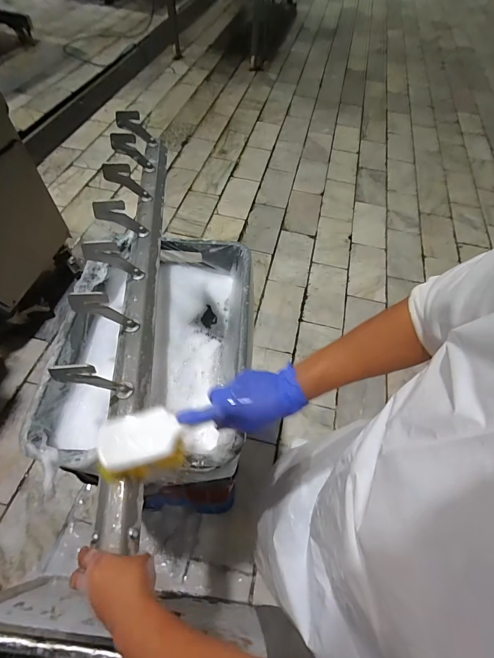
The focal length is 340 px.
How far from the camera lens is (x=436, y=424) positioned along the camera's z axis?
24.3 centimetres

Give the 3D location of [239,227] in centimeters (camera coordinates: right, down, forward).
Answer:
(-3.8, -56.0, 183.3)

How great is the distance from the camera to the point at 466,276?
0.321 meters

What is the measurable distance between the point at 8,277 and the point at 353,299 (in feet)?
5.130

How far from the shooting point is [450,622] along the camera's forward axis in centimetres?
17.8

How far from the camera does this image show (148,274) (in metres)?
0.700

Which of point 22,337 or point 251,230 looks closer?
point 22,337

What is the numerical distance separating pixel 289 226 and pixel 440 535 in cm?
178.9

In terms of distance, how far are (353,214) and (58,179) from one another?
5.715 feet

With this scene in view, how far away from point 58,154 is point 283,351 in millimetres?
1877

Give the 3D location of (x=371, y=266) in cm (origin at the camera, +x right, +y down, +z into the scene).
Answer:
(64.1, -32.6, 172.0)

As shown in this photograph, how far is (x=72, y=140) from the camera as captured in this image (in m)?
2.151

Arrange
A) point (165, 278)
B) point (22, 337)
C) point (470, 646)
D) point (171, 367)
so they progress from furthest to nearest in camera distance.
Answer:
point (22, 337)
point (165, 278)
point (171, 367)
point (470, 646)

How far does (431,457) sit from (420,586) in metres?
0.075

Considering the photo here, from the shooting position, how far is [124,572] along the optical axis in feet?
1.270

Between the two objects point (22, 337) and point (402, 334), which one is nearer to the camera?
point (402, 334)

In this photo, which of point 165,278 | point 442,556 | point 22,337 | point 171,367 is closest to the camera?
point 442,556

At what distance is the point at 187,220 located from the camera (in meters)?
1.840

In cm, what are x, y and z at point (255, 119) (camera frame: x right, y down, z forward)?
(6.3, -158.4, 249.6)

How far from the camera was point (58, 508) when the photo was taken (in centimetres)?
109.7

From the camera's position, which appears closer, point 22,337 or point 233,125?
point 22,337

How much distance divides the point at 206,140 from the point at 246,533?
7.556ft

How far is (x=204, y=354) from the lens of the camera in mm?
723
